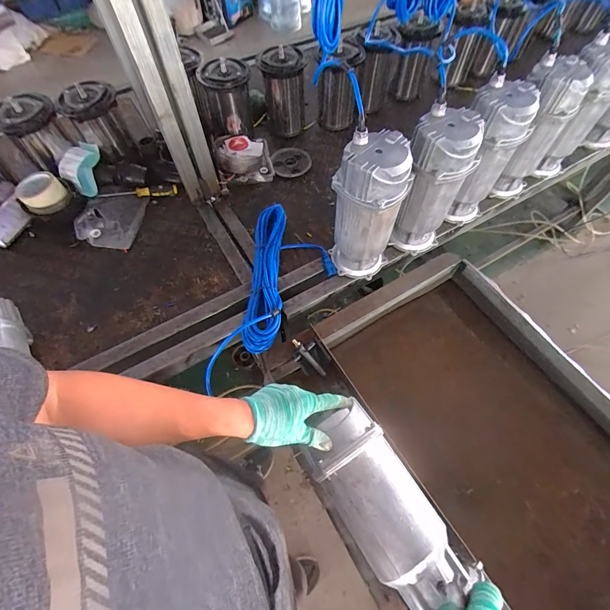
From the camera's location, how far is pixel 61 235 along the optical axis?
2.812ft

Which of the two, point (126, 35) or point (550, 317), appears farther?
point (550, 317)

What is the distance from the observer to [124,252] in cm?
84.5

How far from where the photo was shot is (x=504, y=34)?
45.41 inches

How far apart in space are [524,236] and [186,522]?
192.9 cm

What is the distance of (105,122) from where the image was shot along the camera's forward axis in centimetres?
85.6

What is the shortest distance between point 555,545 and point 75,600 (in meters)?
0.924

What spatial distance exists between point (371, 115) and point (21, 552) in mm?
1358

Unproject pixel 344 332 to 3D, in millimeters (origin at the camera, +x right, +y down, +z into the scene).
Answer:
(89, 61, 743)

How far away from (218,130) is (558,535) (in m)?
1.383

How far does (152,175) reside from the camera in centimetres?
93.8

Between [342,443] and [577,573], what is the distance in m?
0.630

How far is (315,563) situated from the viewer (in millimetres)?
1172

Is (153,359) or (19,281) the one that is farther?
(19,281)

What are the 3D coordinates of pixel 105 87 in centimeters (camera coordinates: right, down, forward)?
(-54.0, -59.1, 89.0)

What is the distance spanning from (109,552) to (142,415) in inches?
8.36

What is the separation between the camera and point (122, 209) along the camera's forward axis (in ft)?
2.883

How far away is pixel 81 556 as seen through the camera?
0.184m

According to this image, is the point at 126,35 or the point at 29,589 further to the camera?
the point at 126,35

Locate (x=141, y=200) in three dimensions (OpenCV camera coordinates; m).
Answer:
(-0.454, -0.291, 0.908)

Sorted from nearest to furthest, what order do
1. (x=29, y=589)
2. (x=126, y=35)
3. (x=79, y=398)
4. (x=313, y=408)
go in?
(x=29, y=589) → (x=79, y=398) → (x=313, y=408) → (x=126, y=35)

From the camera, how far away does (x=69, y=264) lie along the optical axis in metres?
0.841

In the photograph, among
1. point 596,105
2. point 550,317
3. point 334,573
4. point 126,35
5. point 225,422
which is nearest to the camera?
point 225,422
